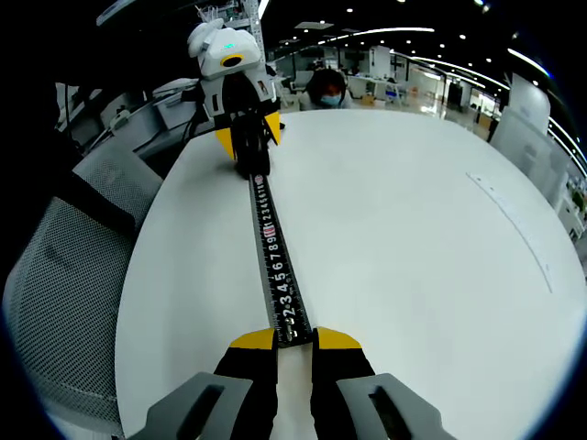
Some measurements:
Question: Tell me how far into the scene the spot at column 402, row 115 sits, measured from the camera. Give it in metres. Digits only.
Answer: 0.492

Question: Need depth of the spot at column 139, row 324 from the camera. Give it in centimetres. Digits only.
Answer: 13.3

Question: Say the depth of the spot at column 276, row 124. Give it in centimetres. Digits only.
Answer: 24.3

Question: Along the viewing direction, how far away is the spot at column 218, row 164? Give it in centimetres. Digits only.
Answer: 31.4

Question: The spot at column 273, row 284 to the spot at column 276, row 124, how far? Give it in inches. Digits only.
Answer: 8.6

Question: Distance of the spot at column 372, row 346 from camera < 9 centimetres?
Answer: no

